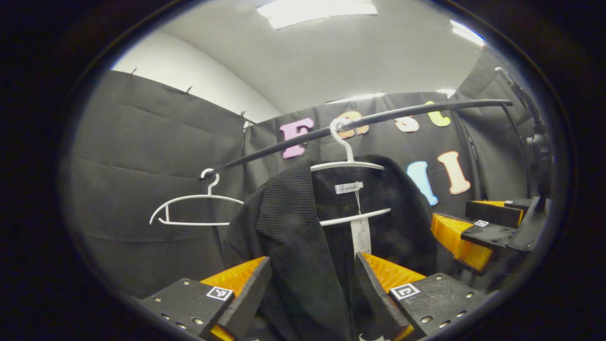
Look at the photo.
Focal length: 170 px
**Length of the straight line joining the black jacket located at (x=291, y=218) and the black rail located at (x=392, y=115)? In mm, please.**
Roughly 269 mm

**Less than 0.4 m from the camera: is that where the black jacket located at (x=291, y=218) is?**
Yes

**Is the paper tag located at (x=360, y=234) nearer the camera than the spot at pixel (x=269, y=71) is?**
Yes

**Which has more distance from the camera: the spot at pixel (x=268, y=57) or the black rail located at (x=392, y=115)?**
The spot at pixel (x=268, y=57)

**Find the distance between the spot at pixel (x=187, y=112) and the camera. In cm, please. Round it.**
Roughly 90 cm

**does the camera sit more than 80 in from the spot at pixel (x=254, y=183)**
No

